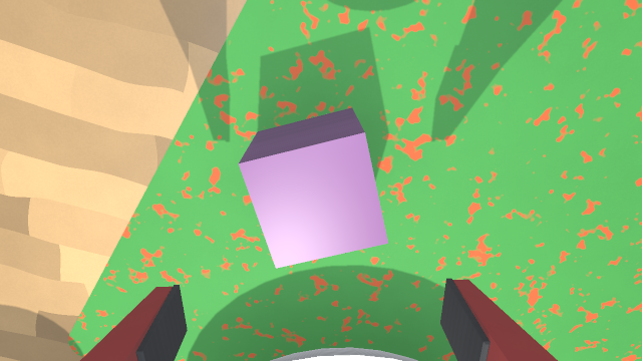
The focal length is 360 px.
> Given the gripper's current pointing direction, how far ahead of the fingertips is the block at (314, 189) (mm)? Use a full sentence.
Counting only the direction the gripper points, the block at (314, 189) is ahead of the jaw tips by 20 mm.
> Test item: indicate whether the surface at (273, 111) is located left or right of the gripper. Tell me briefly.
Measured against the claw, the surface at (273, 111) lies left.
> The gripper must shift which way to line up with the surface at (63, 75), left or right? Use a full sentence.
The lateral correction needed for the surface at (63, 75) is to the left.
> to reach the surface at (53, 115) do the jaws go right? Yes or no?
No
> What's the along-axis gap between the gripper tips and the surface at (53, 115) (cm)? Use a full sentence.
In the pointing direction, the distance still to close between the jaws and the surface at (53, 115) is 6 cm.
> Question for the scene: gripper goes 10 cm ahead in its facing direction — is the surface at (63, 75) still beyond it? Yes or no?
No
